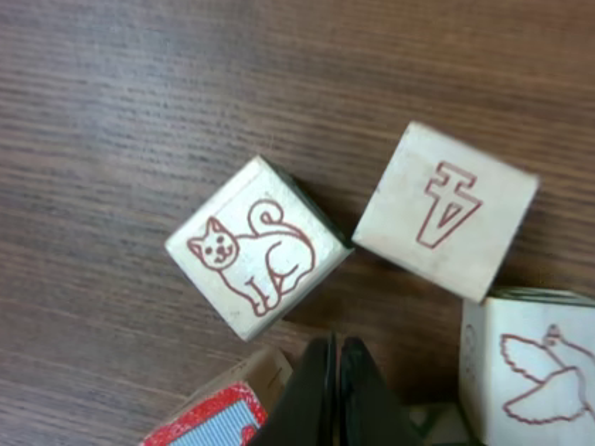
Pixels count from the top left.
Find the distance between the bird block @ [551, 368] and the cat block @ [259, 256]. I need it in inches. 2.6 inches
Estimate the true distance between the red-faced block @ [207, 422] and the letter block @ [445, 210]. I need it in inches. 2.7 inches
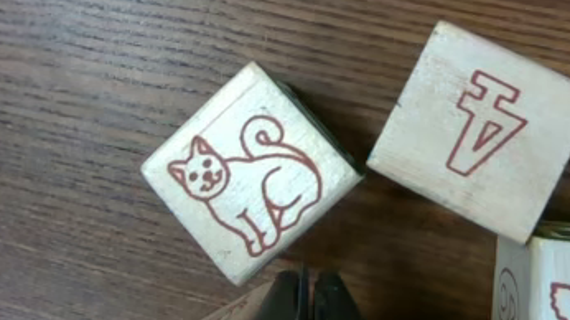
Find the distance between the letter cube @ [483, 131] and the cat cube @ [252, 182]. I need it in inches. 1.6 inches
